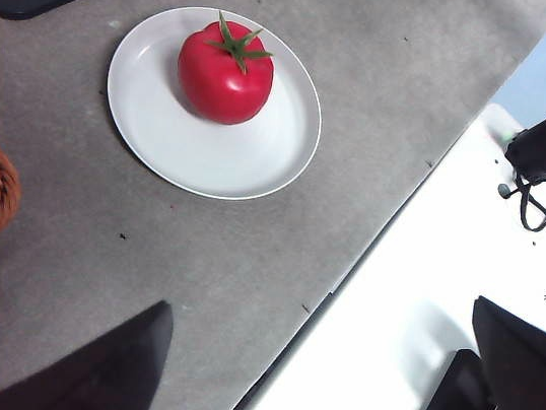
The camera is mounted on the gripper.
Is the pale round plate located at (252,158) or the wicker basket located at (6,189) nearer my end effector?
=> the wicker basket
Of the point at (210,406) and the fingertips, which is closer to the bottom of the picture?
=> the point at (210,406)
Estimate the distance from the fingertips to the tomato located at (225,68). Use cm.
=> 28.5 cm
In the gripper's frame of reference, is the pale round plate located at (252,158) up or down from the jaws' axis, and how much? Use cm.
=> down by 4.0 cm
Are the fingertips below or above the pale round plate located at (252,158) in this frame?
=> below
